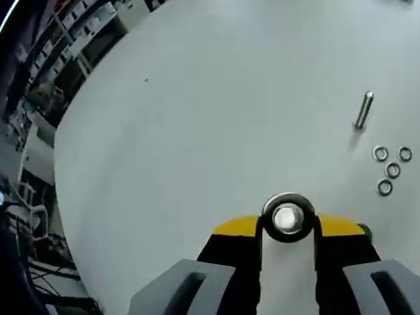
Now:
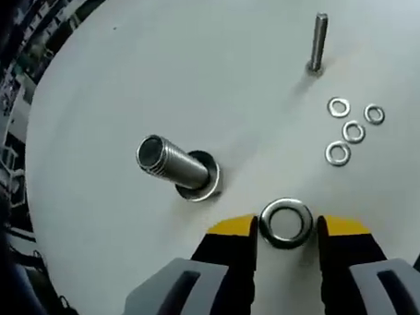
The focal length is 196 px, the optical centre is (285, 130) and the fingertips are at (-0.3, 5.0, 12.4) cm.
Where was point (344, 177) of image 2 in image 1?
[389, 204]
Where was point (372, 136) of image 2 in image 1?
[405, 170]
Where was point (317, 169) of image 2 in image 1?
[371, 200]
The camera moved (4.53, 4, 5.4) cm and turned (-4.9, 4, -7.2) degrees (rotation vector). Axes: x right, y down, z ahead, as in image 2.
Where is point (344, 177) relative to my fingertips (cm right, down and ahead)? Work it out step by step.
Same point in image 1: (389, 204)
Lens distortion: too large to triangulate
Depth by eye ≈ 13.4 cm
Right of the camera ≈ 4.3 cm
Down from the camera ≈ 3.4 cm
From the fingertips = (right, down, depth) - fingertips = (4.3, 3.4, 13.4) - (-0.3, 5.0, 12.4) = (4.6, -1.6, 1.0) cm
Is that point where the fingertips would close? maybe
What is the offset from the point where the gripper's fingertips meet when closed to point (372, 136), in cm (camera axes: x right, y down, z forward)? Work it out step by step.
Same point in image 1: (405, 170)
Lens distortion: too large to triangulate
Depth by eye ≈ 14.7 cm
Right of the camera ≈ 7.0 cm
Down from the camera ≈ 0.5 cm
From the fingertips = (right, down, depth) - fingertips = (7.0, 0.5, 14.7) - (-0.3, 5.0, 12.4) = (7.3, -4.5, 2.3) cm
Is that point where the fingertips would close? no
